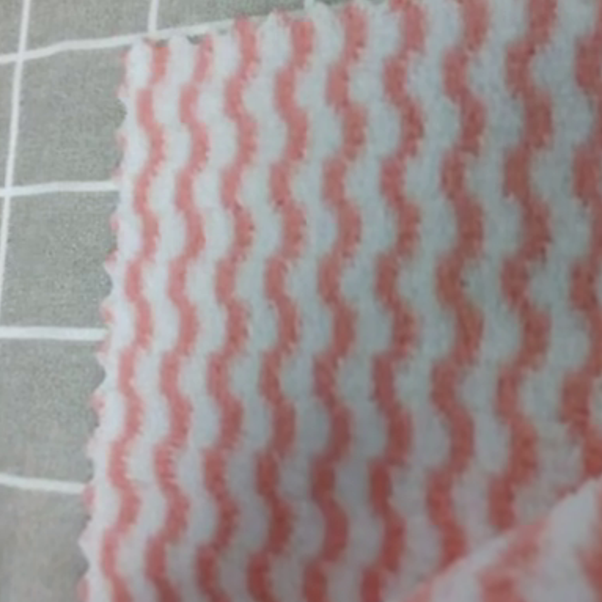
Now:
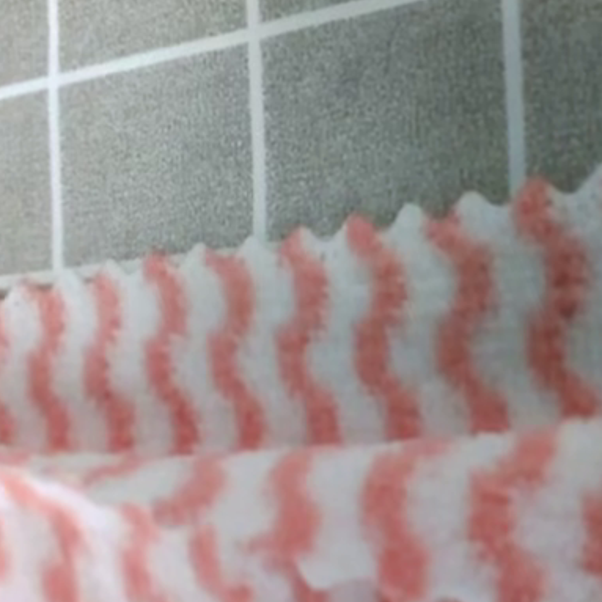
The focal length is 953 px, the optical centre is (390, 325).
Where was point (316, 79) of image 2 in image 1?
out of view
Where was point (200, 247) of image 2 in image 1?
out of view
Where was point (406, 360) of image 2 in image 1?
out of view
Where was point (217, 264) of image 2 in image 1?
out of view
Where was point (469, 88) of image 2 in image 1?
out of view
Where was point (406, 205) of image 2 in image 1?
out of view
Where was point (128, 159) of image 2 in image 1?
out of view
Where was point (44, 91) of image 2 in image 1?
out of view
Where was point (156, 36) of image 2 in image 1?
out of view
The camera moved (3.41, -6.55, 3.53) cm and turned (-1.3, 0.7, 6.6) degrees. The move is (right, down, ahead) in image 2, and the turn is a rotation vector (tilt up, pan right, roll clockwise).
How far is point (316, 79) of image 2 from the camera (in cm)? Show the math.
Same point in image 1: out of view, so can't triangulate
Depth ≈ 16.4 cm
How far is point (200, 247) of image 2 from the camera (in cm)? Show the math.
Same point in image 1: out of view, so can't triangulate
Depth ≈ 17.3 cm
